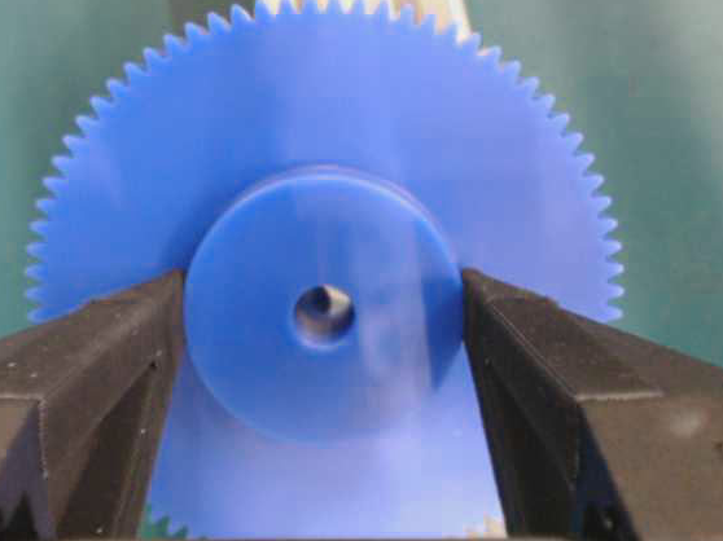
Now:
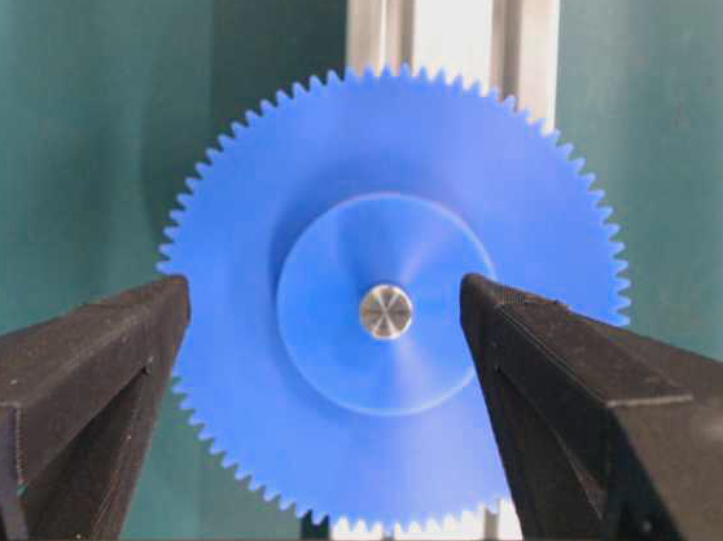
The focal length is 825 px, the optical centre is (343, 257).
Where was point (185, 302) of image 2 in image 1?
moved
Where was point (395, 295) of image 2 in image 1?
moved
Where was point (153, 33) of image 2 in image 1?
hidden
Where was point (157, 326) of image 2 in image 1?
on the gripper
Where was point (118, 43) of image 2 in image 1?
hidden
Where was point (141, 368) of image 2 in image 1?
on the gripper
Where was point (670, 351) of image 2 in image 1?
on the gripper
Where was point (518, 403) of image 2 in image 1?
on the gripper
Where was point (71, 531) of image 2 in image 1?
on the gripper
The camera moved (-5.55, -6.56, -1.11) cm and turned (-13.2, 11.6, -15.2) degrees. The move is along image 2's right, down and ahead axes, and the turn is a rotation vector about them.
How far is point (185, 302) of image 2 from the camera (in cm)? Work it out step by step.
Same point in image 1: it moved, so can't triangulate
Depth by eye ≈ 17.6 cm
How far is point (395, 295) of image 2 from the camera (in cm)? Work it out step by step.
Same point in image 1: it moved, so can't triangulate
Depth by eye ≈ 19.2 cm
